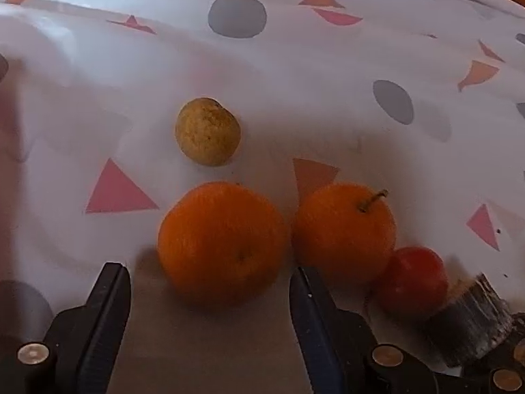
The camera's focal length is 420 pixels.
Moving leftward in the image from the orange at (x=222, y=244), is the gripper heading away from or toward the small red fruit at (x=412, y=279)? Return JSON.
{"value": "away from"}
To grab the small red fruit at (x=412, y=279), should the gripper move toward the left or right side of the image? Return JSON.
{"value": "right"}
